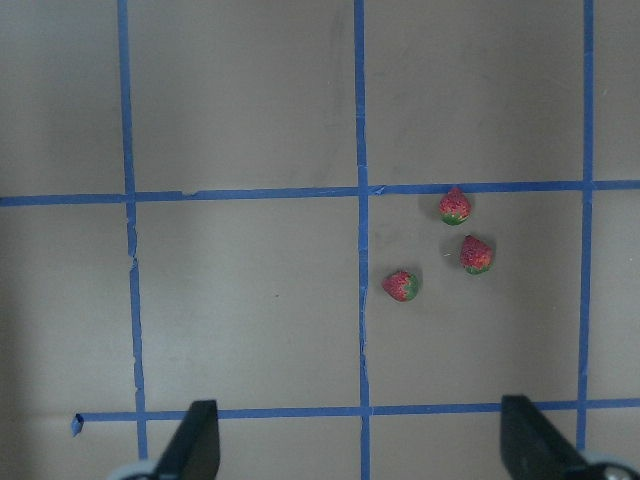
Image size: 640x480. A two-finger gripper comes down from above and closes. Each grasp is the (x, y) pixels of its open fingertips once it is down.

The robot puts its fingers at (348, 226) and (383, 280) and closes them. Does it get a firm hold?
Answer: No

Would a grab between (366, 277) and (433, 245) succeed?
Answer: No

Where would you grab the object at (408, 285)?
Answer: [[383, 302], [418, 266]]

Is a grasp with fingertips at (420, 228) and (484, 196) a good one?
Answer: Yes

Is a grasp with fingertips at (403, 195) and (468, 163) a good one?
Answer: No

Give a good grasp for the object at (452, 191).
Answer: [[448, 234], [450, 178]]

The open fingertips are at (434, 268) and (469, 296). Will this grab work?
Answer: No

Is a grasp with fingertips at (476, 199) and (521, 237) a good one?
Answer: No

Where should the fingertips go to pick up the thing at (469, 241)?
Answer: [[463, 281], [481, 228]]

